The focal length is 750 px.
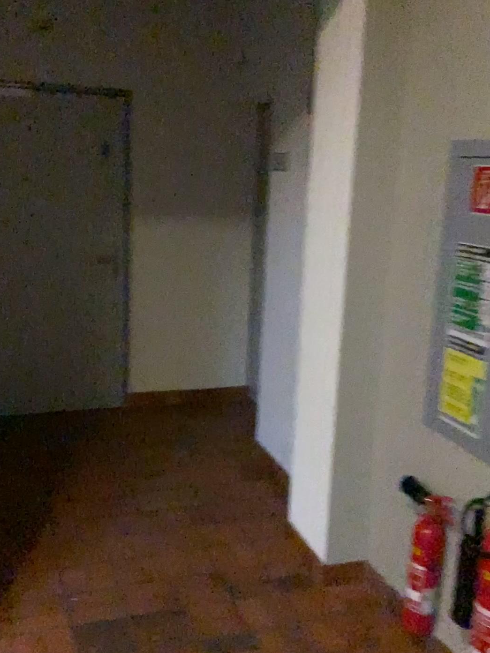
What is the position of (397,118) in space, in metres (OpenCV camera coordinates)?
(0.55, -0.75, 2.69)

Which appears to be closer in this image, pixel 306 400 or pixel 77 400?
pixel 306 400

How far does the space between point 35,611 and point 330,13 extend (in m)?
2.50

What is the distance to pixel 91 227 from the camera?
15.6 feet

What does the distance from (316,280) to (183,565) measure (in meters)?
1.29

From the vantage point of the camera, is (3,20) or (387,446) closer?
(387,446)

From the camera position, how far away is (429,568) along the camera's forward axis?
2.51 m

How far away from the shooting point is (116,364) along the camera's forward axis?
16.3 ft

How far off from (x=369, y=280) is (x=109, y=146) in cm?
248

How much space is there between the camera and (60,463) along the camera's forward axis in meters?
4.05

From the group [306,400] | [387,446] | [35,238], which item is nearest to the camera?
[387,446]

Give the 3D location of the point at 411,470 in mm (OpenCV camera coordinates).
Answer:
(606, 522, 2719)

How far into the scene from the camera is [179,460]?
4.17 m

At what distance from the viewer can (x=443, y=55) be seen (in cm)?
245

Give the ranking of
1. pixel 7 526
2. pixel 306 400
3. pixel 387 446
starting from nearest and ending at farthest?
pixel 387 446 → pixel 306 400 → pixel 7 526

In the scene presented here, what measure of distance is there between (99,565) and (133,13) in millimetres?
3228

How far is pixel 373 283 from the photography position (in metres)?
2.79

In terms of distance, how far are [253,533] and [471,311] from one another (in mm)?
1569

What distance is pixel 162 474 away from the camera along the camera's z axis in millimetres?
3976

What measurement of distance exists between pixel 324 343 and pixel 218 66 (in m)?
2.56

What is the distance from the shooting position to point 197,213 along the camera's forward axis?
4.94 m

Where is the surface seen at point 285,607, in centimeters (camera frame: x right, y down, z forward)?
(15, 106, 283)

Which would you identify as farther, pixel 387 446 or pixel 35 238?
pixel 35 238
